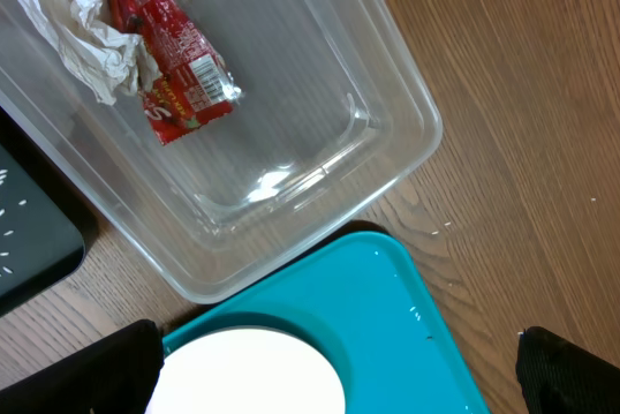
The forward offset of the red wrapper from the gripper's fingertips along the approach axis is 19.8 cm.
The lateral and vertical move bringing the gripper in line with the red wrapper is 10.4 cm to the left and 2.8 cm up.
